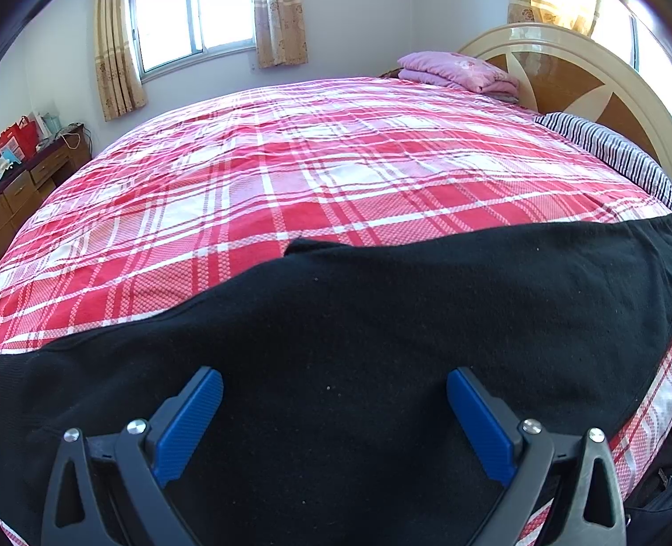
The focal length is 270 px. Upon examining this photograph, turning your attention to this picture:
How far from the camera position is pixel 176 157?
33.5 cm

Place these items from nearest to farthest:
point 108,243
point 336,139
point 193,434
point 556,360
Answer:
1. point 193,434
2. point 556,360
3. point 108,243
4. point 336,139

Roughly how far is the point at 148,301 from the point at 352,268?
0.124 m

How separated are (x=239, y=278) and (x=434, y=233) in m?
0.129

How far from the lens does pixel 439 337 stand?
0.357 ft

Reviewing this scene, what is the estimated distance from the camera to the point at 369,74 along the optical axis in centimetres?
178.9

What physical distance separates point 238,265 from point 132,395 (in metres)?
0.095

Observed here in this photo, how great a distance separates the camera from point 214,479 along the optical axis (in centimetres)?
7.2

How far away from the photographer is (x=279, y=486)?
0.238ft

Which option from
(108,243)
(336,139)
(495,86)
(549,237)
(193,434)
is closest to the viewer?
(193,434)

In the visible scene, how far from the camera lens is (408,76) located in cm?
115.0

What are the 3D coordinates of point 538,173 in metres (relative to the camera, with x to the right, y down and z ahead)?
(0.278, -0.142, 0.277)

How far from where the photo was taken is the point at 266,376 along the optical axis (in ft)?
0.324

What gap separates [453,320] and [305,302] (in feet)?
0.219

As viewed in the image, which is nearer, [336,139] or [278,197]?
[278,197]

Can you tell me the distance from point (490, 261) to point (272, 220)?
0.471 ft

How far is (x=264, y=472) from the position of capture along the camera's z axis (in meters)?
0.076

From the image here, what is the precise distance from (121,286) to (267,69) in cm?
217.6

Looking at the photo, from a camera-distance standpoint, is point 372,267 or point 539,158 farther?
point 539,158

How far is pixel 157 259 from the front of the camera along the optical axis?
0.162 metres

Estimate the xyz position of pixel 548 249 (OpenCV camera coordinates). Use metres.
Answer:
(0.147, -0.019, 0.145)

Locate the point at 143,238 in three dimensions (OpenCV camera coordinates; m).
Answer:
(-0.163, -0.032, 0.186)

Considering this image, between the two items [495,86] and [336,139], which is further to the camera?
[495,86]
